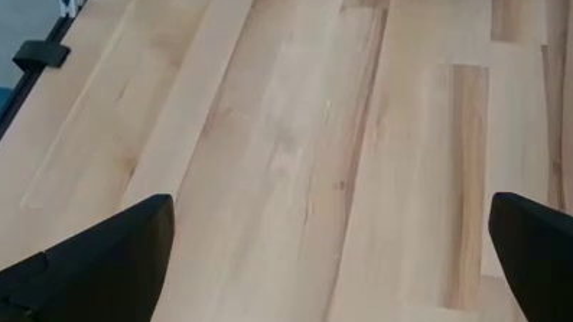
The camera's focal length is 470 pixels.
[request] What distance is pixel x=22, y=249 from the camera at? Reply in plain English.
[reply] Pixel x=22, y=249 has a depth from the camera of 38.4 centimeters.
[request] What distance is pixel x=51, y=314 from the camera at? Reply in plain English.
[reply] Pixel x=51, y=314 has a depth from the camera of 6.3 centimeters.
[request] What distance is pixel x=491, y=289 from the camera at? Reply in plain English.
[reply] Pixel x=491, y=289 has a depth from the camera of 30.9 centimeters.
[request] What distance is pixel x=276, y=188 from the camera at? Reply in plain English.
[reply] Pixel x=276, y=188 has a depth from the camera of 37.0 centimeters.
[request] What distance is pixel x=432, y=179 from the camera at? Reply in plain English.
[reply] Pixel x=432, y=179 has a depth from the camera of 35.1 centimeters.
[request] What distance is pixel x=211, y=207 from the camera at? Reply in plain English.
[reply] Pixel x=211, y=207 has a depth from the camera of 37.2 centimeters.
